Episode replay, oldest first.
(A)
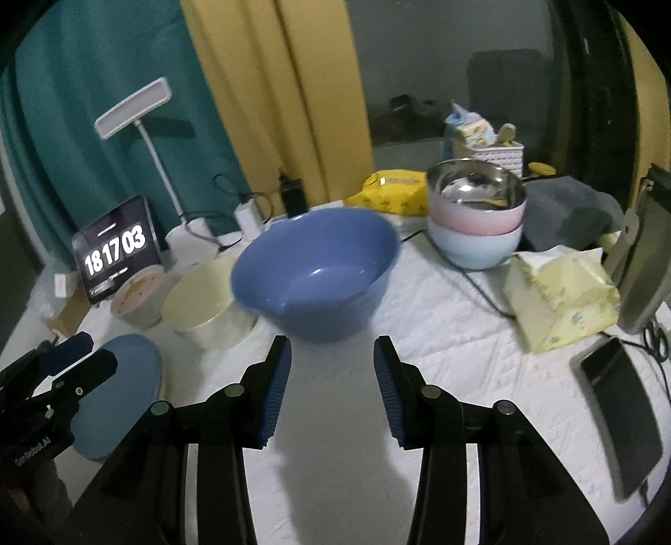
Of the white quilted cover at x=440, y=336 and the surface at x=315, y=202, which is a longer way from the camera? The surface at x=315, y=202
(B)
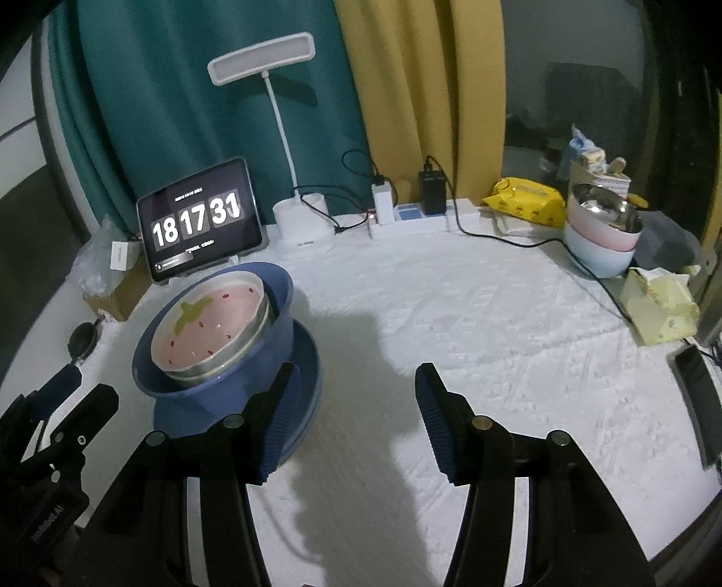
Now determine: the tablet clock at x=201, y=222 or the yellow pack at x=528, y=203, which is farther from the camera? The tablet clock
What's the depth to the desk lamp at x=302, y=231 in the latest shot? 45.9 cm
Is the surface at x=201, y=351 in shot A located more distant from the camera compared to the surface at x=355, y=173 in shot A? No
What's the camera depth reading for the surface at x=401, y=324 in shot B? 30.8 cm
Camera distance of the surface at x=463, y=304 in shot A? 24.8 cm
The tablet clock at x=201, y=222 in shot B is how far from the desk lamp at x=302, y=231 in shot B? 19.6 cm
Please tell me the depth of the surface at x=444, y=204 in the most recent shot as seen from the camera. 41.9 cm
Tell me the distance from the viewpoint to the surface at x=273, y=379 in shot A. 8.5 cm
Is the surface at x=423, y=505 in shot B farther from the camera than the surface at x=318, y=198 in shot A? No
